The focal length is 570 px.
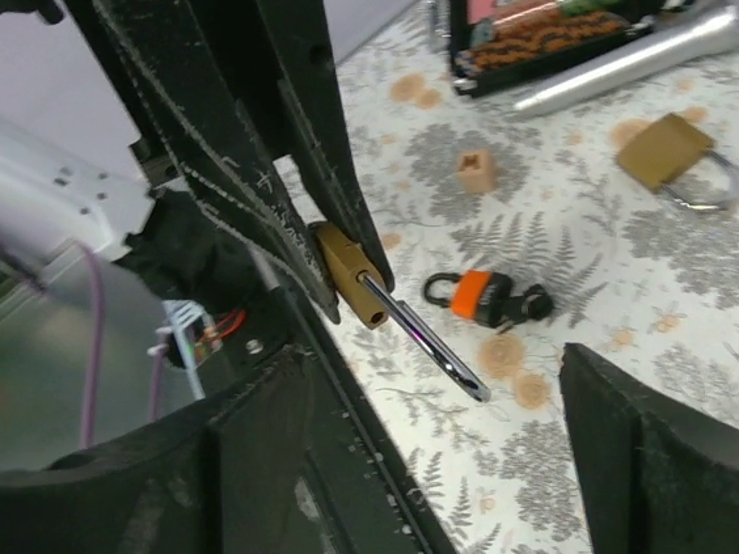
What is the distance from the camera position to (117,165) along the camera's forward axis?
2.699 feet

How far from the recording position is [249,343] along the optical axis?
591 mm

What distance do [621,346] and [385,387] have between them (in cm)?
20.1

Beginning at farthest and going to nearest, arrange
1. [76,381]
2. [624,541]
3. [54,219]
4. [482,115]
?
[76,381] > [482,115] > [54,219] > [624,541]

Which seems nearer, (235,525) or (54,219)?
(235,525)

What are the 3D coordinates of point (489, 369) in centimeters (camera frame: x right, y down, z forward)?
(9.9, 7.6, 45.7)

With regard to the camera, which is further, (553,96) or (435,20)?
(435,20)

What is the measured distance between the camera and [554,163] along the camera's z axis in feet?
1.709

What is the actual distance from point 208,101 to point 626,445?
0.465ft

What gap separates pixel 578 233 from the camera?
475 mm

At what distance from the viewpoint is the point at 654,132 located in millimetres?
464

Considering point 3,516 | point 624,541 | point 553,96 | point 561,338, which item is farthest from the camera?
point 553,96

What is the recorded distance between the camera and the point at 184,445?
83 millimetres

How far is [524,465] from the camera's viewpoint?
1.339 ft

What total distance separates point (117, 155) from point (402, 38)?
416mm

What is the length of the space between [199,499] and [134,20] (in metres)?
0.127

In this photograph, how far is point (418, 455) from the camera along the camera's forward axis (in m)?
0.454

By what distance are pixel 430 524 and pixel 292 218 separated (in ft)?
1.061

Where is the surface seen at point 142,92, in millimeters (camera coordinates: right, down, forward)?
(-66, -54, 176)

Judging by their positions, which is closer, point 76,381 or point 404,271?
point 404,271

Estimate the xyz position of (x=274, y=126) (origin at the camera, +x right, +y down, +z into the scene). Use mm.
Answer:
(-34, -55, 212)

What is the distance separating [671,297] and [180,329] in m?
0.504

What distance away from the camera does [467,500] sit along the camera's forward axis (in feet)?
1.371
